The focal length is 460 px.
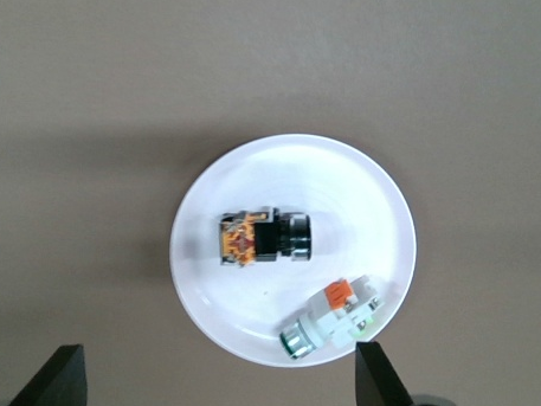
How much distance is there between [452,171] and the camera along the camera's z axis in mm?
358

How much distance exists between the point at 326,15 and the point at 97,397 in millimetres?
361

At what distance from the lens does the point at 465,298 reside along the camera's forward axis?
383 mm

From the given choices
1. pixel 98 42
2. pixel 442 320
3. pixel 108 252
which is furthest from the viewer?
pixel 442 320

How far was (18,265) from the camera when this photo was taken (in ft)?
1.18

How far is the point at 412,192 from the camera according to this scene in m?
0.36

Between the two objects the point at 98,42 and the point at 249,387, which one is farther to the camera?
the point at 249,387

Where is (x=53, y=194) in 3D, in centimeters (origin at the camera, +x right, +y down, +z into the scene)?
(-16.8, -0.6, 34.8)

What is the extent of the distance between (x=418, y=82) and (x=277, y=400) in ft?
0.94

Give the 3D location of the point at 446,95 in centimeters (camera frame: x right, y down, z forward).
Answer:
(13.2, -8.1, 34.4)

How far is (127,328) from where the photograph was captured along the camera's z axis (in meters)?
0.38

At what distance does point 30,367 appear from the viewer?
0.38m

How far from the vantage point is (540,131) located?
35.3 cm

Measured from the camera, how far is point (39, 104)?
332 millimetres

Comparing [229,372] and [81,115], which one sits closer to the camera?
[81,115]

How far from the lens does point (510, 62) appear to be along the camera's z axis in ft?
1.12

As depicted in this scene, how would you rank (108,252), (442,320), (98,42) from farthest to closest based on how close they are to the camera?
(442,320), (108,252), (98,42)

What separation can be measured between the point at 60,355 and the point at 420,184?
0.29m

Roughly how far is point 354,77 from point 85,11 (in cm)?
20.2

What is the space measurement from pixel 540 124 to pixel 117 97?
32.0 centimetres

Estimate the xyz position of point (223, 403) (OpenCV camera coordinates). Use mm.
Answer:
(-41, 171, 397)

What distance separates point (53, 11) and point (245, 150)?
0.17 meters

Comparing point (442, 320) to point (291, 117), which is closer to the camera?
point (291, 117)
